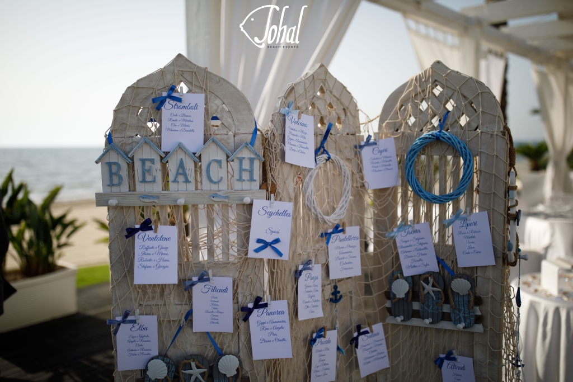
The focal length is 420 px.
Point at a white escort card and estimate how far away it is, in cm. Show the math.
Pixel: (270, 230)
Edges: (267, 258), (275, 201)
Size in pixels = √((275 − 267)² + (258 − 201)²) = 58 px
Real size ≈ 13.7 cm
Distance from the camera = focal length × real size ÷ size in pixels = 420 × 13.7 ÷ 58 = 99.2 cm
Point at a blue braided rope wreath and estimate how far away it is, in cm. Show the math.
Pixel: (451, 143)
Edges: (436, 203), (448, 111)
Size in pixels = √((448 − 436)² + (203 − 111)²) = 93 px
Real size ≈ 25.0 cm
Distance from the camera = focal length × real size ÷ size in pixels = 420 × 25.0 ÷ 93 = 112.9 cm
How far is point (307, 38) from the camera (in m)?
1.385
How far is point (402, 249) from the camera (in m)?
1.191
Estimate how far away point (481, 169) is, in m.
1.130
